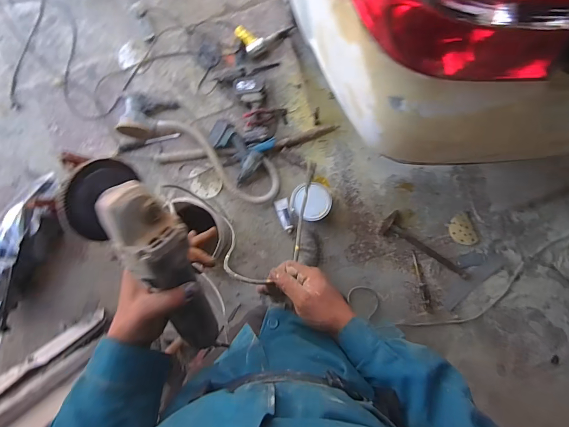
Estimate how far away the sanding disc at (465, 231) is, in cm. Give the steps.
Opposite edges: (456, 214), (471, 246)
True size ≈ 14.7 cm
Size in pixels = √((471 - 456)² + (246 - 214)²) = 35 px
Focal length ≈ 340 px
Depth = focal length × true size / size in pixels = 340 × 14.7 / 35 = 142.8 cm
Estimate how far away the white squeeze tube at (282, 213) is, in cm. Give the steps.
Opposite edges: (280, 199), (288, 233)
True size ≈ 15.0 cm
Size in pixels = √((288 - 280)² + (233 - 199)²) = 35 px
Depth = focal length × true size / size in pixels = 340 × 15.0 / 35 = 145.7 cm
